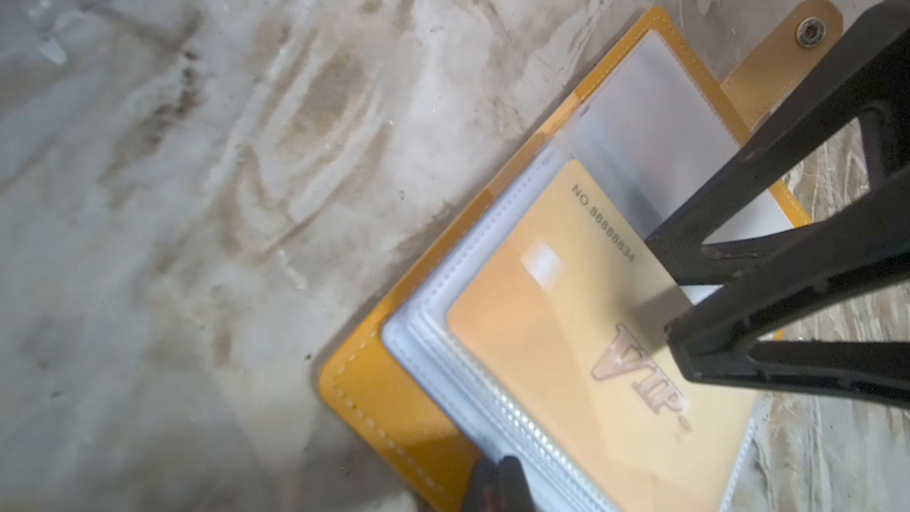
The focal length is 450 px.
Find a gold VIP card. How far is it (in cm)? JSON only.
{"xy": [567, 304], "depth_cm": 10.6}
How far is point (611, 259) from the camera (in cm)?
11.5
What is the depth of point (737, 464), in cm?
12.2
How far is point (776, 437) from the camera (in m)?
0.151
